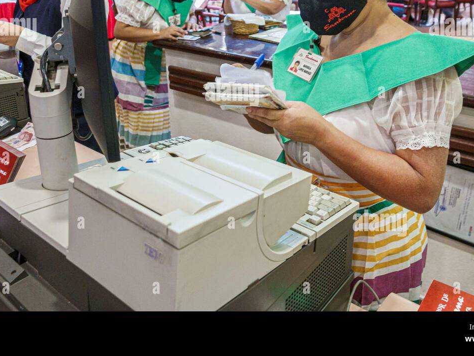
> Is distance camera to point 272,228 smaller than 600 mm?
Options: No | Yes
No
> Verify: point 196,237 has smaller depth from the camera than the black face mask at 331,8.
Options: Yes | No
Yes
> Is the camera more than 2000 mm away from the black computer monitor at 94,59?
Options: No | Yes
No
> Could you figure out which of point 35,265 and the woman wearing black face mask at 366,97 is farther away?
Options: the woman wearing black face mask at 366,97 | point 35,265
the woman wearing black face mask at 366,97
